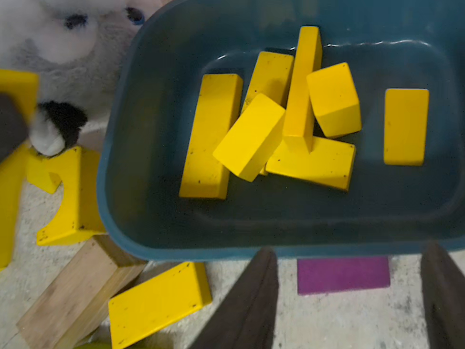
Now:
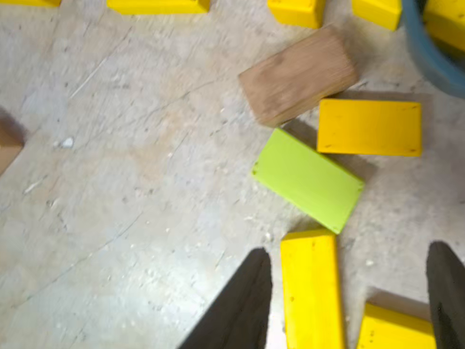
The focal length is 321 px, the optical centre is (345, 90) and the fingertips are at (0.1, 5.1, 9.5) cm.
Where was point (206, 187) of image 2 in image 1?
out of view
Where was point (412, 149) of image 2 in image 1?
[194, 304]
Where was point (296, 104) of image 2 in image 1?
[74, 323]
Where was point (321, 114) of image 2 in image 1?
[111, 314]
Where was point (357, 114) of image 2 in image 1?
[140, 298]
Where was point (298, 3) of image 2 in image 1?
[63, 231]
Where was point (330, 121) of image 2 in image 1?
[119, 317]
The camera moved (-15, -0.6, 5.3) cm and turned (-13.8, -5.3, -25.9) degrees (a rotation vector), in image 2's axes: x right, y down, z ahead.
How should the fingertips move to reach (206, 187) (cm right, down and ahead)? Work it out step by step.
In image 1: out of view, so can't triangulate
Estimated depth ~ 19.5 cm
Right of the camera ~ -8.4 cm
Down from the camera ~ 5.5 cm
From the fingertips = (right, down, depth) - fingertips = (-8.4, 5.5, 19.5) - (0.1, 5.1, 9.5) = (-8.5, 0.4, 10.0) cm
Would closing now pinch that exact spot? no
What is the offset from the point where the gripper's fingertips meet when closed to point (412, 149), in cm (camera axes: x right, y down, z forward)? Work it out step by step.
In image 1: (194, 304)
Lens distortion: small
With the camera's turn undone = (194, 304) rotated by (13.8, 5.3, 25.9) degrees = (189, 136)
Parallax in x = 189 - 412 = -223 px
Pixels from centre = 189 - 345 = -156 px
Depth = (focal length * move right - pixels from centre * move ahead) / parallax = (321 * (-15) - (-156) * 5.3) / (-223) = (-4815 - (-826.8)) / (-223) = -3988.2 / (-223) = 17.9 cm
Right of the camera ~ 3.7 cm
Down from the camera ~ 3.1 cm
From the fingertips = (right, down, depth) - fingertips = (3.7, 3.1, 17.9) - (0.1, 5.1, 9.5) = (3.6, -2.0, 8.4) cm
Would closing now pinch that exact spot? no
